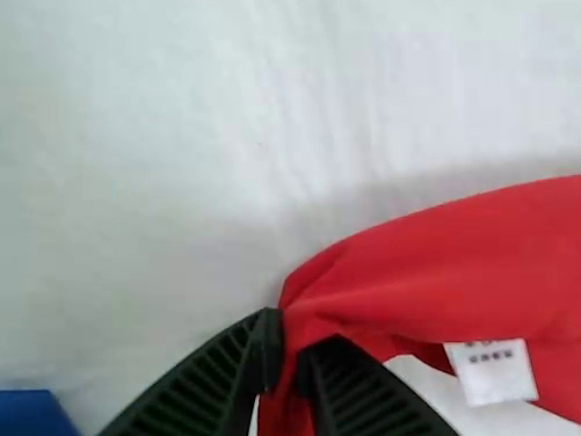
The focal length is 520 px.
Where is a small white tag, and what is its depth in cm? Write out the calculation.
Pixel: (489, 370)
Edge pixels: (456, 375), (530, 368)
Span in the image = sqrt((530 - 456)**2 + (375 - 368)**2) = 74 px
True span ~ 1.8 cm
Depth = focal length * true span / span in the image = 520 * 1.8 / 74 = 12.6 cm
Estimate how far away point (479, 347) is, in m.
0.13
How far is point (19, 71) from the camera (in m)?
0.13
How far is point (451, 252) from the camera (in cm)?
12.2
